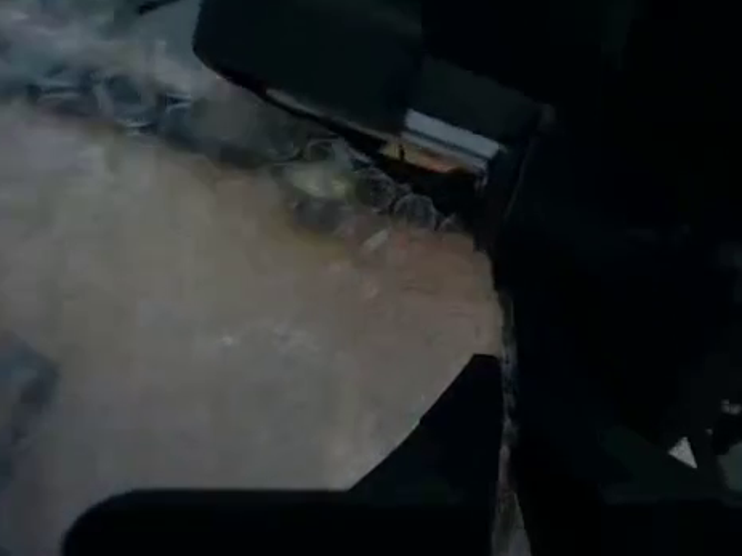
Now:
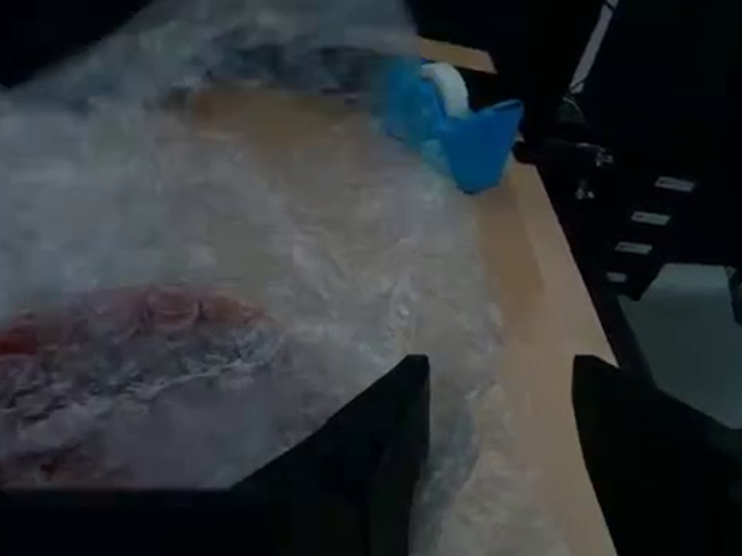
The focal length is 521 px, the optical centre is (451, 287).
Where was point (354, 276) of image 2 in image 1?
hidden
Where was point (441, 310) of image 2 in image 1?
hidden
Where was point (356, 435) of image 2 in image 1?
on the gripper
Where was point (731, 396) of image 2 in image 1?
out of view
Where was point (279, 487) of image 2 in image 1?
on the gripper
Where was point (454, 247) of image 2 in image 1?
hidden
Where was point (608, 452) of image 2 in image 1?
on the gripper
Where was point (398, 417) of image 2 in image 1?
on the gripper
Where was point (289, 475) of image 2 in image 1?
on the gripper
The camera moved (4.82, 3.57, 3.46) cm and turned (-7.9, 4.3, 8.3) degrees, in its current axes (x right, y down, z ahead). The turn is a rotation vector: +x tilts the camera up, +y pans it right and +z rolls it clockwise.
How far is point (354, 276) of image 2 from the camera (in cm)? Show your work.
Match in image 1: hidden, so can't triangulate
Estimated depth ≈ 29.7 cm
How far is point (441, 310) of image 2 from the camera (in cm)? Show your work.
Match in image 1: hidden, so can't triangulate
Estimated depth ≈ 29.9 cm
